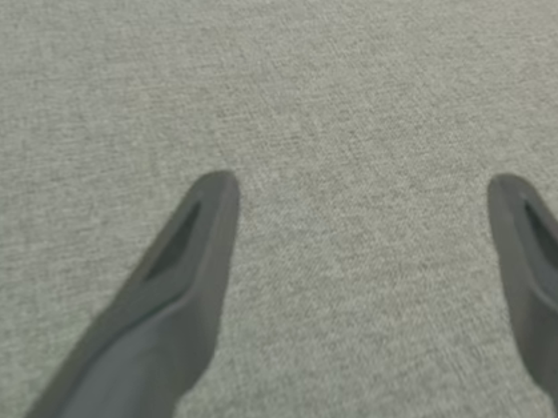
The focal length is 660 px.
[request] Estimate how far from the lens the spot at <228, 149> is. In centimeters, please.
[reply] 19.3cm.
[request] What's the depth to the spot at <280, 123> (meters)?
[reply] 0.202m.
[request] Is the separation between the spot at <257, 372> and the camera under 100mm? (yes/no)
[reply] No.
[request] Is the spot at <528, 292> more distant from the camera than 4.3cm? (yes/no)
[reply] Yes.
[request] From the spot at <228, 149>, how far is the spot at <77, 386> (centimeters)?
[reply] 12.4cm.
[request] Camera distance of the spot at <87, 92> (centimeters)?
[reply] 21.0cm.
